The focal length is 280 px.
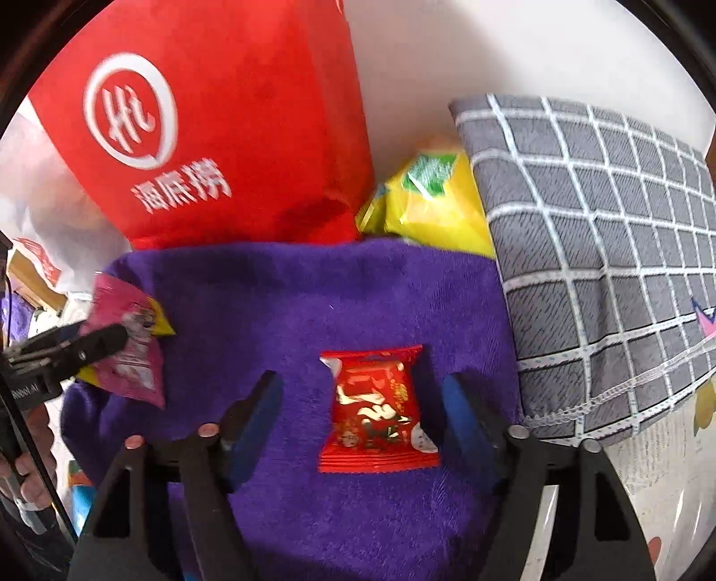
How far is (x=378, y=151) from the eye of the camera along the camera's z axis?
0.219 meters

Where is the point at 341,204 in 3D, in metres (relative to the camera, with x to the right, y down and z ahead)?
(-0.012, -0.058, 0.153)

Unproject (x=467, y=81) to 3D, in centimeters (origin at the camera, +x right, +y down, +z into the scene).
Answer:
(8.3, -17.7, 15.4)

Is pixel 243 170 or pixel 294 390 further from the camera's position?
pixel 294 390

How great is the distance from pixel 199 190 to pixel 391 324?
5.63 inches

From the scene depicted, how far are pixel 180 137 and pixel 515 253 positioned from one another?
0.186 metres

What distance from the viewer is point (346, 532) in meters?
0.106

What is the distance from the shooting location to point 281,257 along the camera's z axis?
16.7cm

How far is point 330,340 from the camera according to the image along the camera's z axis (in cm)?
16.1

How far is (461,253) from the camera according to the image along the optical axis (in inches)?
5.64

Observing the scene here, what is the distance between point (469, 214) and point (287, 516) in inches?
7.84

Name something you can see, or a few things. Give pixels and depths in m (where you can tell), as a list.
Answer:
- checked cloth (603, 250)
- red packet (378, 410): 0.120 m
- red paper bag (223, 125): 0.101 m

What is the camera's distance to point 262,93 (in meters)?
0.089

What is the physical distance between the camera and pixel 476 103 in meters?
0.142

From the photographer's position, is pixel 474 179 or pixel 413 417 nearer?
pixel 413 417

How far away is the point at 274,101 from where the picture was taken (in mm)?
94

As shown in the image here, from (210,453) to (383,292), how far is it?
12.1 centimetres
